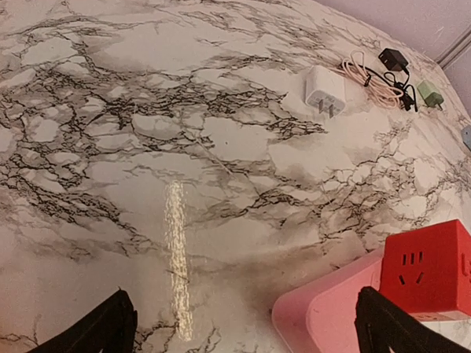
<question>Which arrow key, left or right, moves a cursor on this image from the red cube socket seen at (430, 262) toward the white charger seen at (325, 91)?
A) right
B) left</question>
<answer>B) left</answer>
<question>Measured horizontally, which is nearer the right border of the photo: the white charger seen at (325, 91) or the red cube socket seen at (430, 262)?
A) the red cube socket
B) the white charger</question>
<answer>A) the red cube socket</answer>
